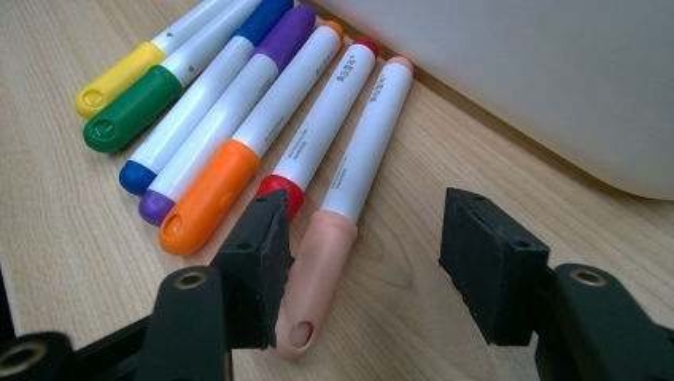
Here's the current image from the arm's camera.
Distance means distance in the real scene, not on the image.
Prompt: Measure point (236, 118) to point (321, 159), straight line. Tell me briefly.
Response: roughly 4.0 cm

Prompt: Is there a red marker in view?
Response: Yes

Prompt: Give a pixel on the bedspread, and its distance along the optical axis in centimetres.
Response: I can't find the bedspread in this picture.

